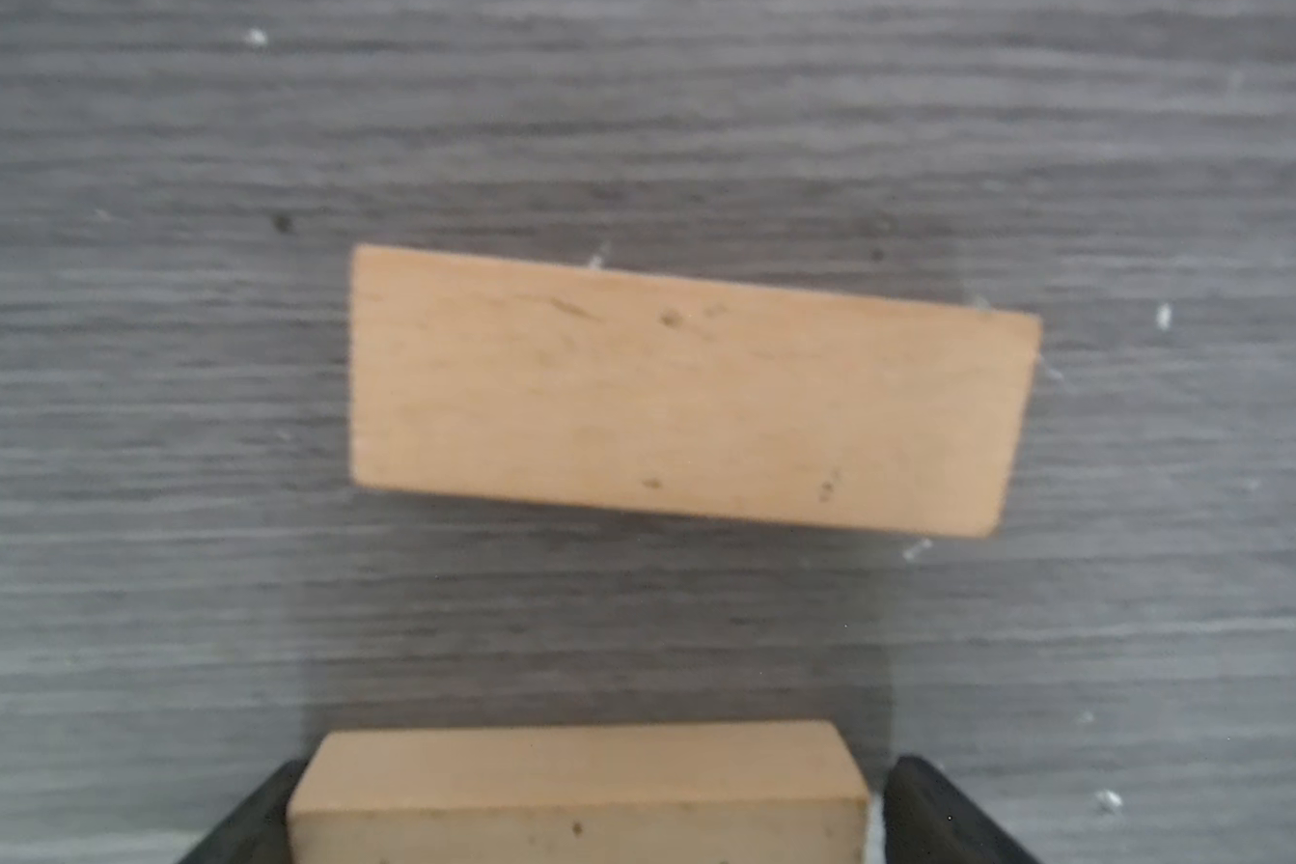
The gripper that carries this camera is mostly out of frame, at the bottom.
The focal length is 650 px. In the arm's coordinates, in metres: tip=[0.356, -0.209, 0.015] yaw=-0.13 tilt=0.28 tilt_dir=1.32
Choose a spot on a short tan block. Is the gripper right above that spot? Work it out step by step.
Short tan block: at (575, 841)
Spot straight below the gripper: (587, 809)
Gap right in the image ≈ -0.002 m
Gap up in the image ≈ 0.007 m (measured parallel to the ground, though from here the point appears below the landing spot)
Image right, in the arm's axes = (cos(yaw), sin(yaw)) = (cos(-0.13), sin(-0.13)) = (0.992, -0.130)
Image up, in the arm's axes = (-sin(yaw), cos(yaw)) = (0.130, 0.992)
Move = gap right × image right + gap up × image up = -0.002 × (0.992, -0.130) + 0.007 × (0.130, 0.992) = (-0.001, 0.007) m
Goal = tip + move = (0.356, -0.209) + (-0.001, 0.007) = (0.355, -0.202) m
Length of the move = √((-0.001)² + 0.007²) = 0.007 m
Lined up (within 0.02 m)? 0.007 < 0.02, so yes
